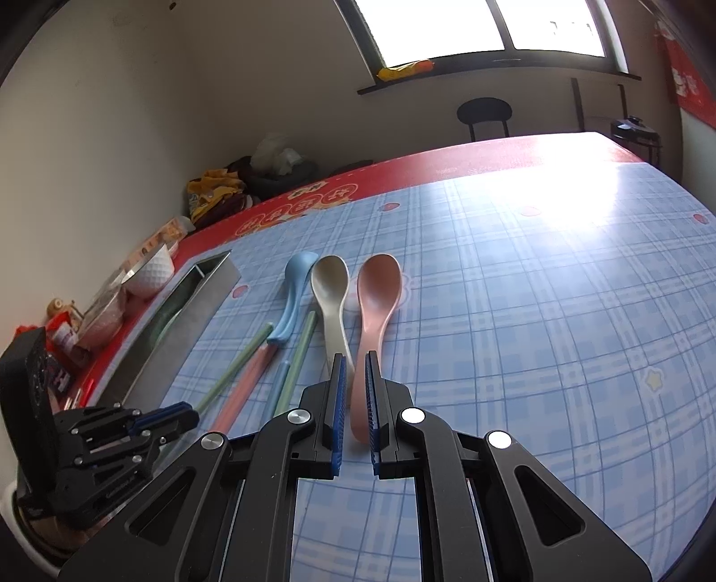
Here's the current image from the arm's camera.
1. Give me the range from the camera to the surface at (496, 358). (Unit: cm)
14.5 cm
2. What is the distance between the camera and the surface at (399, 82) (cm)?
90.8 cm
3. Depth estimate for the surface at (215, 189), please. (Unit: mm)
943 mm
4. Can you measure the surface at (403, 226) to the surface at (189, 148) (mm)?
1251 mm
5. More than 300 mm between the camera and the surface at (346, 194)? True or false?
true
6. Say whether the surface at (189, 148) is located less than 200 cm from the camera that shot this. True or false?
true
